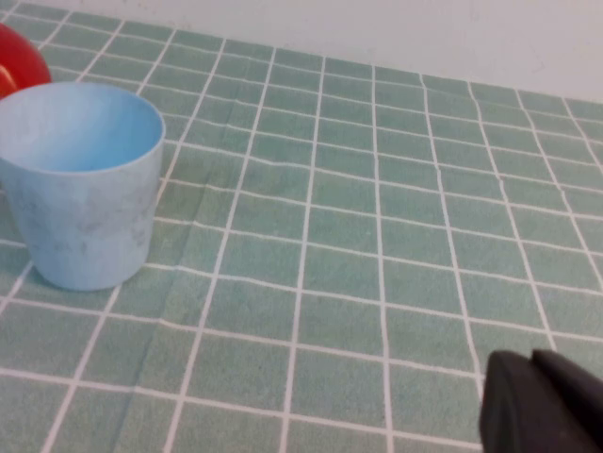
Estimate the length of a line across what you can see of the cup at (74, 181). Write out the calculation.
Real size ≈ 10.3 cm
Opposite edges: (61, 287), (87, 83)
Size in pixels = √((87 − 61)² + (287 − 83)²) = 206 px
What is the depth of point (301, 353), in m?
0.290
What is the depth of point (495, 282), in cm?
35.6
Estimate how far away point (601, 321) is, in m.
0.347
